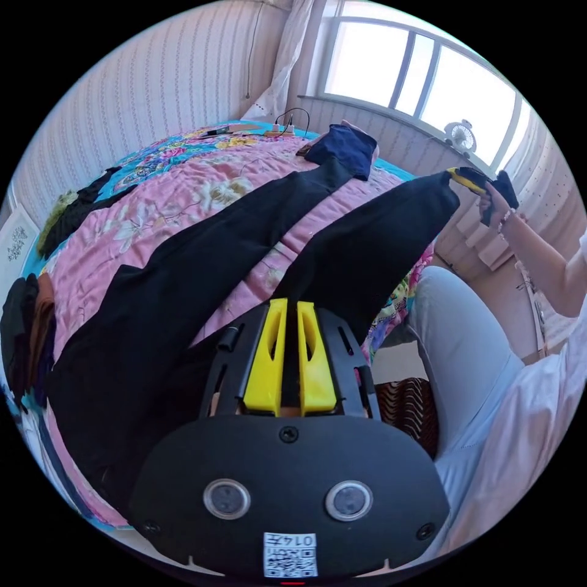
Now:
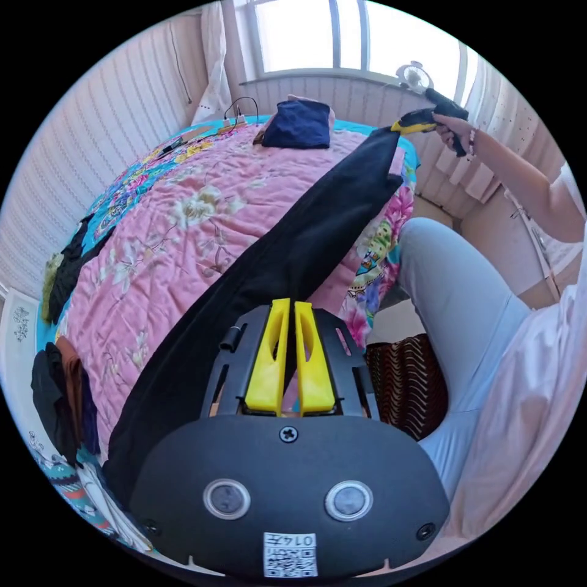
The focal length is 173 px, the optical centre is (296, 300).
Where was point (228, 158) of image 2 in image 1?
[269, 159]
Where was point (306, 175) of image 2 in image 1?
[342, 199]
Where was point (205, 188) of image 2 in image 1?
[238, 179]
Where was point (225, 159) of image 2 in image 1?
[266, 159]
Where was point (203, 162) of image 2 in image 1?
[243, 155]
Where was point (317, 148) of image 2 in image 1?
[355, 178]
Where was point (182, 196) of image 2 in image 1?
[213, 179]
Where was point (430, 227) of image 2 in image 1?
[447, 281]
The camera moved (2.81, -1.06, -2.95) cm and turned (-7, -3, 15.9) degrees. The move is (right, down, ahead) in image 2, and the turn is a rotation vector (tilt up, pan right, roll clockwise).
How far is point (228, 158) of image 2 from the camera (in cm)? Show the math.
In image 1: (269, 159)
Lens distortion: too large to triangulate
Depth by eye ≈ 46.3 cm
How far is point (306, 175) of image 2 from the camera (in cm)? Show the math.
In image 1: (342, 199)
Lens distortion: too large to triangulate
Depth by eye ≈ 38.4 cm
